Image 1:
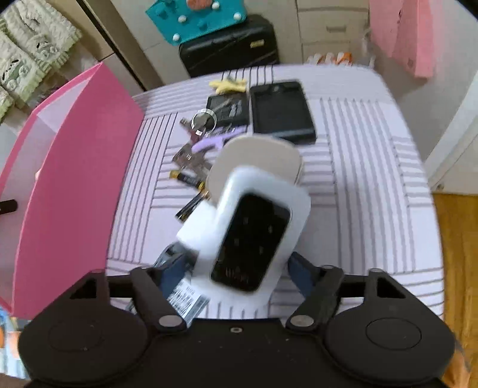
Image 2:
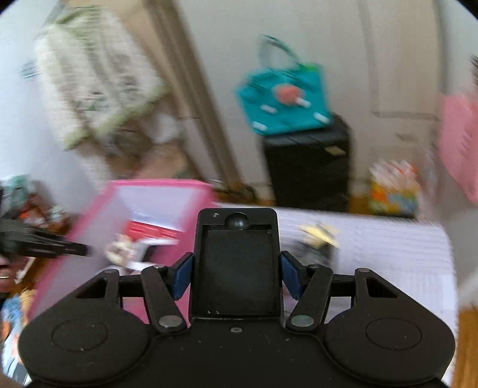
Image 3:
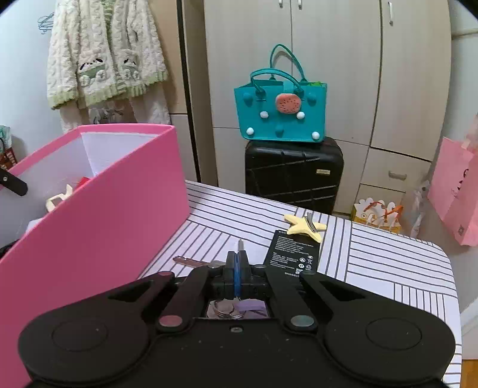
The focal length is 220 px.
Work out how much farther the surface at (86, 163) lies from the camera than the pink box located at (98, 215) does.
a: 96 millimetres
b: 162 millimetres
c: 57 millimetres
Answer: b
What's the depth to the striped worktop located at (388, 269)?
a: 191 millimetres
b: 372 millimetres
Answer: a
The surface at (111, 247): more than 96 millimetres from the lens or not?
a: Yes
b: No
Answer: a
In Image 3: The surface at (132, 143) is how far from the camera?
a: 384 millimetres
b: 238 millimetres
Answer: b
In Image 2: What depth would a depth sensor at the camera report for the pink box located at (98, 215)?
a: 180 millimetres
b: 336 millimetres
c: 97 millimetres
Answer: b
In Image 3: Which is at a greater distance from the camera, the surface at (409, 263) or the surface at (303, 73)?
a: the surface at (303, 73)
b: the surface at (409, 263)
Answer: a
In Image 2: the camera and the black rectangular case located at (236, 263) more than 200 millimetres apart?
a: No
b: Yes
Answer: a
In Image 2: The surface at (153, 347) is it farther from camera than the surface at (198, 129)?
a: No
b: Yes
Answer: a
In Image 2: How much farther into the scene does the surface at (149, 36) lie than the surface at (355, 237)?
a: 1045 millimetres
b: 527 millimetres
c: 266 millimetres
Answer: b
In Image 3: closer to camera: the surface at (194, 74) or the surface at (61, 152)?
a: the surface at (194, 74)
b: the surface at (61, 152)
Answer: b
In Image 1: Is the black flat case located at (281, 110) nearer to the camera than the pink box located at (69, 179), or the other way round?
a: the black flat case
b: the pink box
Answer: b
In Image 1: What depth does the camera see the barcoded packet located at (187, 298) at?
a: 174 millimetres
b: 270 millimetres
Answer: a
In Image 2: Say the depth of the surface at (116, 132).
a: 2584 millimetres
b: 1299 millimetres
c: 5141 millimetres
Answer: b
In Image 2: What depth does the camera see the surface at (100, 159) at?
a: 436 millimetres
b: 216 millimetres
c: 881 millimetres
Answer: c
